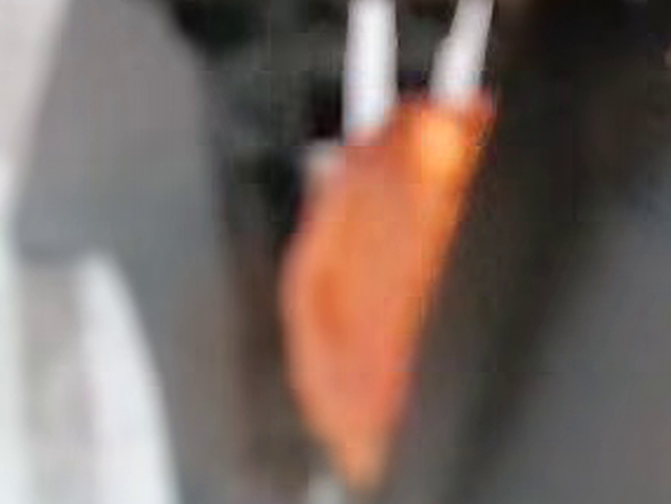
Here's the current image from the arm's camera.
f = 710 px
Please identify which of pixel (128, 418) and pixel (455, 408) is nearest the camera.
pixel (455, 408)
Please tell me the depth of pixel (641, 236) as seen from the camera. (in centimetres)
5.0 centimeters
how far away is pixel (641, 236) from pixel (483, 133)
(in centimetres)
1.8 centimeters
Depth reading at pixel (74, 368) (centimetres)?
16.8 centimeters
Which is closest to the camera between pixel (483, 133) and pixel (217, 213)?
pixel (483, 133)
How far off is pixel (497, 283) from whoever took this picture (centimetres)?
6.0 centimeters
